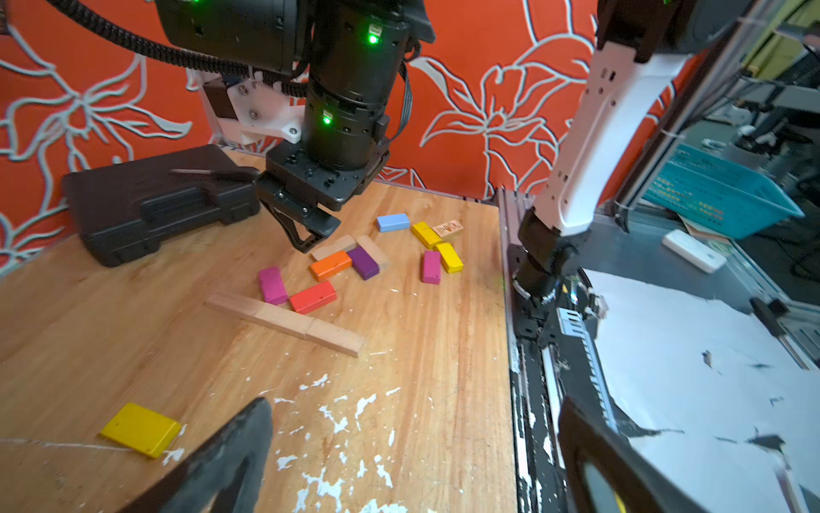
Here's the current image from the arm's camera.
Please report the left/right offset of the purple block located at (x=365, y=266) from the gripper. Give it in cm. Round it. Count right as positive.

-8

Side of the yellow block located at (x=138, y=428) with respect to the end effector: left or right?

left

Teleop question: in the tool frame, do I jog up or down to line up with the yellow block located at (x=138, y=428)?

down

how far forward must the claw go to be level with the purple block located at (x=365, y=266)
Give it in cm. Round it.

35

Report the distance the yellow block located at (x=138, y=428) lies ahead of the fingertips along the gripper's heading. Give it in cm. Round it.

12

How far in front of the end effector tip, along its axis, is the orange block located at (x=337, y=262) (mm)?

352

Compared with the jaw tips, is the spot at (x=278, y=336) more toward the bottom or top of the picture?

top

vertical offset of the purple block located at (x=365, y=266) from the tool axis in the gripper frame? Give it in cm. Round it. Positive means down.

15

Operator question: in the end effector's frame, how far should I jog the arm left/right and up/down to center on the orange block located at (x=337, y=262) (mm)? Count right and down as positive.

-128, 147

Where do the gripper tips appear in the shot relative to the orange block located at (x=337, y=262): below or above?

below

